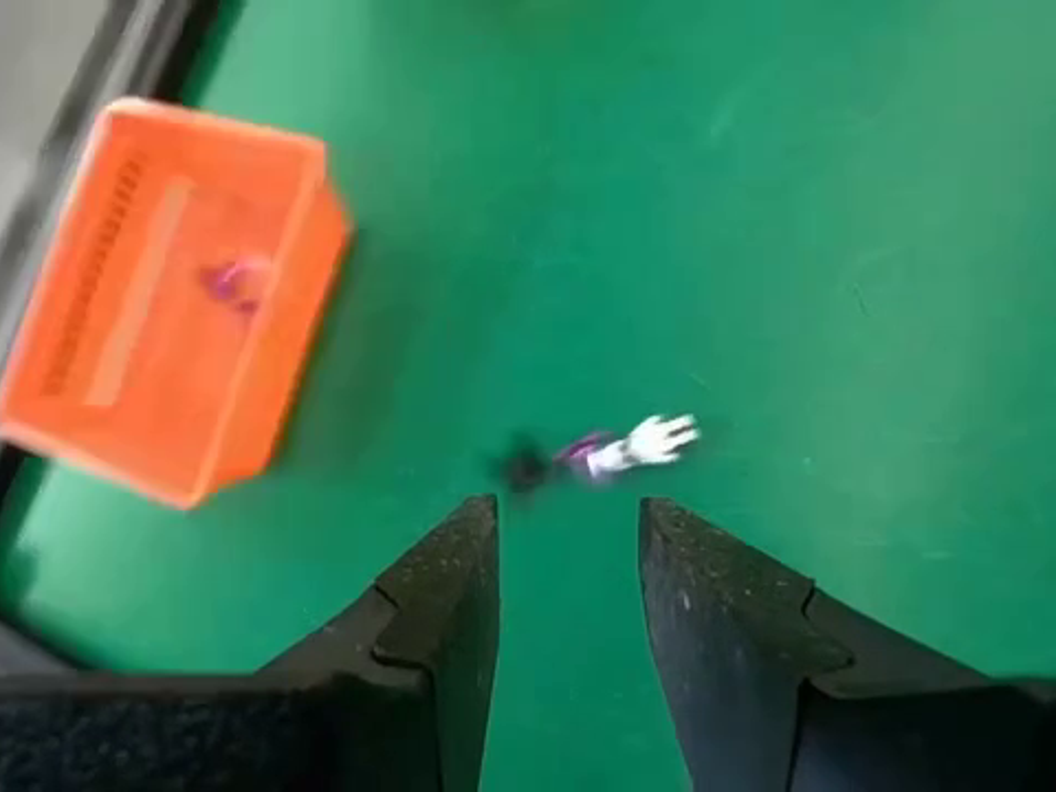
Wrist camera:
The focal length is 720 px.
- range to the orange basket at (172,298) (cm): 34.9
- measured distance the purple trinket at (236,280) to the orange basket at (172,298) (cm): 3.6
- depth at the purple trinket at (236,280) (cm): 34.2
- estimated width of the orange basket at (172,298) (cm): 11.7
